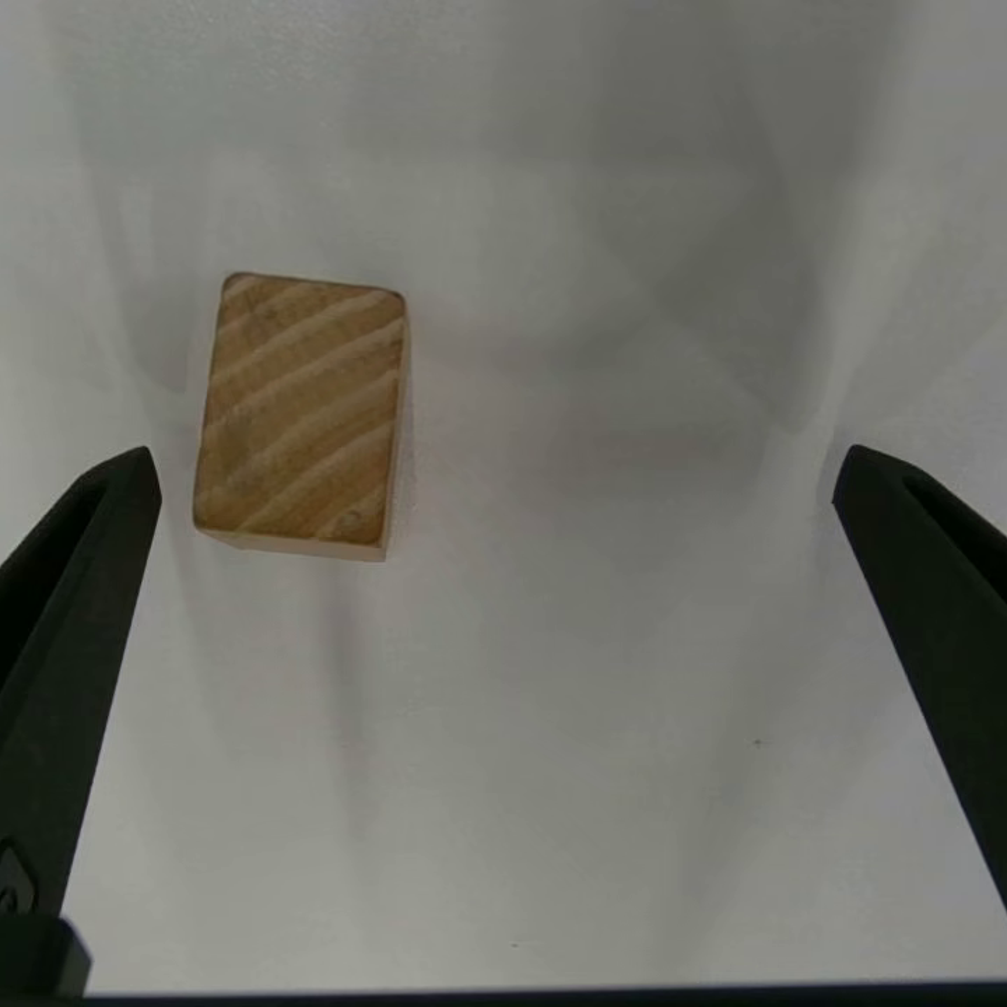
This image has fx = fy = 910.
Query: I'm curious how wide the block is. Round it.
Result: Approx. 1 inch.
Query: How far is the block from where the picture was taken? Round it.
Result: Approx. 5 inches.
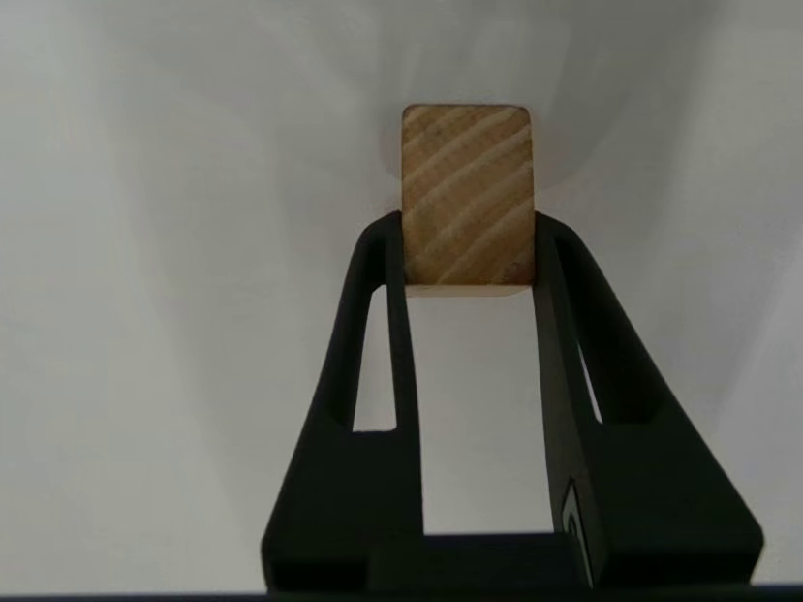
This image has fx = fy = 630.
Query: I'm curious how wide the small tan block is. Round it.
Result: Approx. 1 inch.
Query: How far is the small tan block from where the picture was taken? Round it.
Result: Approx. 5 inches.
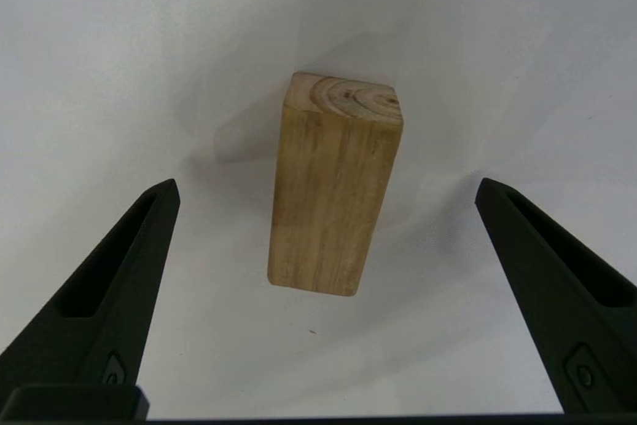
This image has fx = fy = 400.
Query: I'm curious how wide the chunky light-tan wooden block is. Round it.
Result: Approx. 1 inch.
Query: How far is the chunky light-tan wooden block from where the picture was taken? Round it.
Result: Approx. 4 inches.
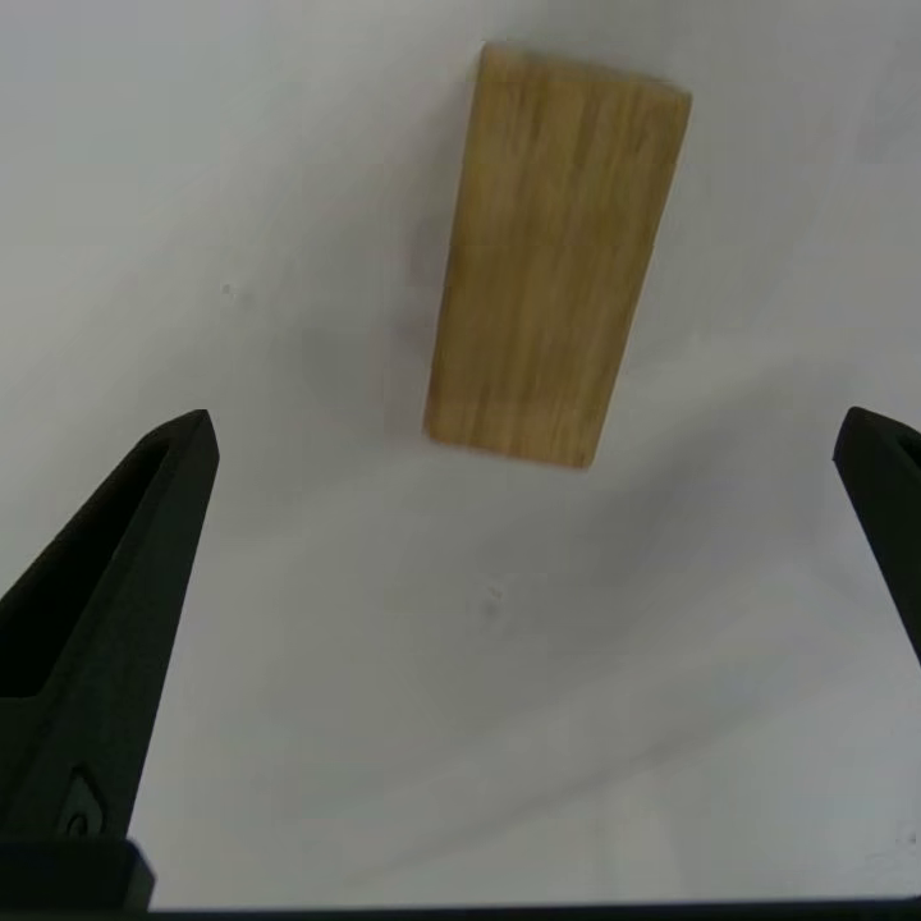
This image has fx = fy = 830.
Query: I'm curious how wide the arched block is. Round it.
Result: Approx. 1 inch.
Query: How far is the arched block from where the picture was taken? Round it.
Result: Approx. 5 inches.
